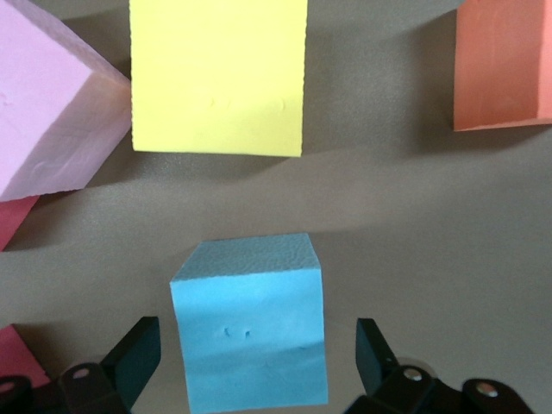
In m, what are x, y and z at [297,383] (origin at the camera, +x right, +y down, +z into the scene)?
(0.008, 0.071, 0.137)

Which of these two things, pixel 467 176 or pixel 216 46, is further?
pixel 467 176

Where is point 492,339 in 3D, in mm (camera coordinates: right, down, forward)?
(130, 78, 200)

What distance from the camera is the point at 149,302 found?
0.20 meters

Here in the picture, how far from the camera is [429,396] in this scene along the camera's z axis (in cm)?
9.7

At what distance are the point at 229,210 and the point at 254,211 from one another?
14 mm

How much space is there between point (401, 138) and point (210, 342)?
13.9 centimetres

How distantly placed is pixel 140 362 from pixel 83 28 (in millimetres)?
165

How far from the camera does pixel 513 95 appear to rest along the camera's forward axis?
132 mm

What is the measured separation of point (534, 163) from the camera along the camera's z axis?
18.3cm

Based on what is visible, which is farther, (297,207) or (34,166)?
(297,207)

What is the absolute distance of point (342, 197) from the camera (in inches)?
7.29

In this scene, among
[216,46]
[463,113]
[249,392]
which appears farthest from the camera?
[463,113]

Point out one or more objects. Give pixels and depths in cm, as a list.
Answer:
- light blue block (250, 323): 13.3 cm

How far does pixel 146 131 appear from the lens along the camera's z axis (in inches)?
4.71

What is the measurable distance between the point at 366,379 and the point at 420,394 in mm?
40

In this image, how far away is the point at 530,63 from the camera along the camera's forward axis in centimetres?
12.2

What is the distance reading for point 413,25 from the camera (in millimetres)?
171
